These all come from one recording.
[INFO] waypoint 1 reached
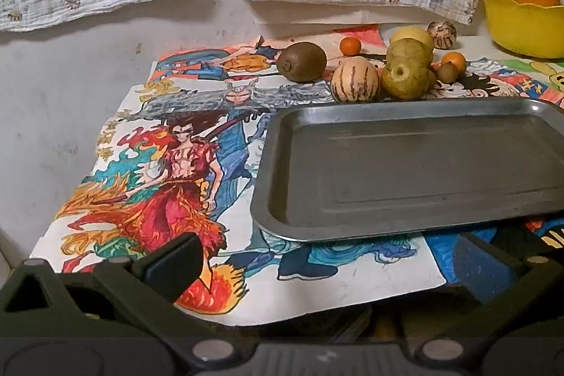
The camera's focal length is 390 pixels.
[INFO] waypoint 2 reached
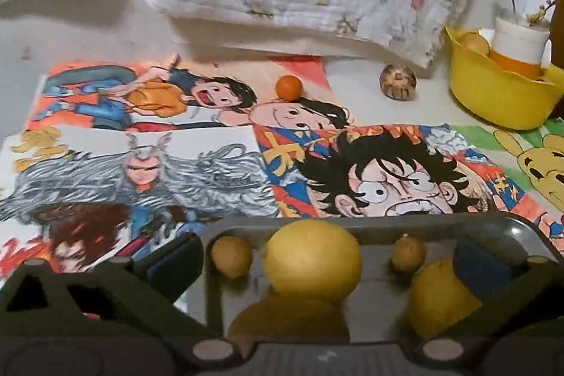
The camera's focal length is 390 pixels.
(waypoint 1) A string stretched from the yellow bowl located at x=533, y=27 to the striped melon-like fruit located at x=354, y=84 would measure fourteen inches.
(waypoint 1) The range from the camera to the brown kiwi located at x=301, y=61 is nineteen inches.
